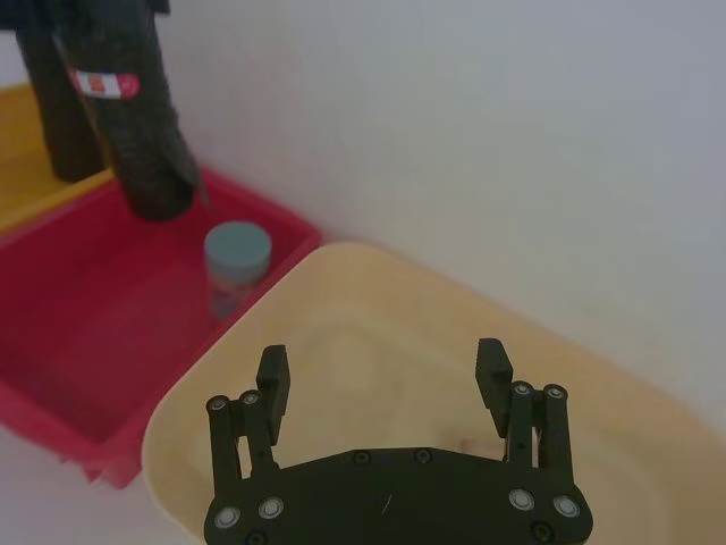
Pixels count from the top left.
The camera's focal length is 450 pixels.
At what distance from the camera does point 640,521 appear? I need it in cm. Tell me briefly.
Point 640,521 appears at a camera distance of 32.7 centimetres.
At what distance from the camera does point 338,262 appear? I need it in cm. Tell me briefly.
Point 338,262 appears at a camera distance of 38.4 centimetres.
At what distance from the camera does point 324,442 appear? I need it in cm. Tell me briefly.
Point 324,442 appears at a camera distance of 33.8 centimetres.
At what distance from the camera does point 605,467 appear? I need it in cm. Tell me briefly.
Point 605,467 appears at a camera distance of 34.7 centimetres.
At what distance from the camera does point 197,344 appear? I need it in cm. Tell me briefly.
Point 197,344 appears at a camera distance of 35.9 centimetres.
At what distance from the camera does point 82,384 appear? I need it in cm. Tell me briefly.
Point 82,384 appears at a camera distance of 32.3 centimetres.
